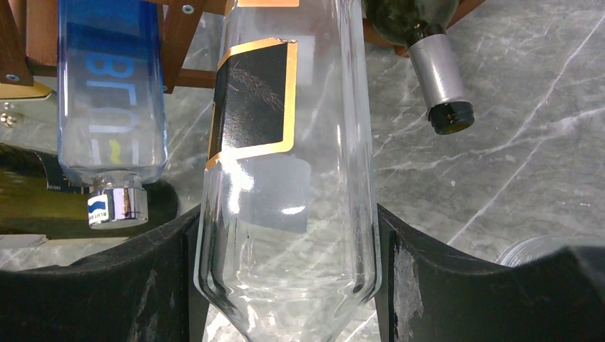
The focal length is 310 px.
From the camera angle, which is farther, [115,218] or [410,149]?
[410,149]

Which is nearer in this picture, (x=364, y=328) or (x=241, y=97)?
(x=241, y=97)

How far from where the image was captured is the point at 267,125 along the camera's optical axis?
0.372 ft

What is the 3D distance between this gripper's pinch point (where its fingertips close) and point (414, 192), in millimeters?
181

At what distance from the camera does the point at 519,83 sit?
289 millimetres

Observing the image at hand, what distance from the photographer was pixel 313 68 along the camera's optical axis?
120 millimetres

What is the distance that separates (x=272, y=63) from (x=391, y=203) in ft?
0.703

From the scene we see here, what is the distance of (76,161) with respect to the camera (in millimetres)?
185

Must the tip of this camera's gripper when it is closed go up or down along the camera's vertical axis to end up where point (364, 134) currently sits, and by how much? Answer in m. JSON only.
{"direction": "up", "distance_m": 0.032}

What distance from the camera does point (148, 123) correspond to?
20.7 cm

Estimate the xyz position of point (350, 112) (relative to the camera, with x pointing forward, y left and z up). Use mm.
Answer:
(118, -16, 22)

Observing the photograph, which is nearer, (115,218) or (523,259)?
(115,218)

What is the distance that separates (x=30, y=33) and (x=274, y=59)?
9.17 inches

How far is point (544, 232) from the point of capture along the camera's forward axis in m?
0.262

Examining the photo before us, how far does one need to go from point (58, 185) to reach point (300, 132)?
216 millimetres

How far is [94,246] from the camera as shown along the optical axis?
0.378 meters

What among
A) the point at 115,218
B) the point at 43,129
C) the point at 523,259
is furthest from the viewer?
the point at 43,129

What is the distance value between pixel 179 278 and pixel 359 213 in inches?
2.55

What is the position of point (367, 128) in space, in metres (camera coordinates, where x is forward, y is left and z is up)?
(0.123, -0.023, 0.016)

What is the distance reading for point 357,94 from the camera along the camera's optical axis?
12.1 centimetres

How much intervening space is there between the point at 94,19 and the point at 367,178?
8.57 inches

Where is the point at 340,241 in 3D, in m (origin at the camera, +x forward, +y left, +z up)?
(0.106, -0.011, -0.025)

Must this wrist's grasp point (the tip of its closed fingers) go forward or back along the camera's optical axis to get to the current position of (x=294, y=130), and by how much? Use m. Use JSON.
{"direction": "back", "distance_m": 0.037}

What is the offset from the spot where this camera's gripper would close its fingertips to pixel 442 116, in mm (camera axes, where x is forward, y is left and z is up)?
(65, -99, 56)

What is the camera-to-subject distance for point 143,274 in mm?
79

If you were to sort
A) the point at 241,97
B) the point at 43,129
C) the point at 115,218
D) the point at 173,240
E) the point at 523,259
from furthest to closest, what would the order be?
1. the point at 43,129
2. the point at 523,259
3. the point at 115,218
4. the point at 241,97
5. the point at 173,240

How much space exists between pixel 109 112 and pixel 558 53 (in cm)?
37.8
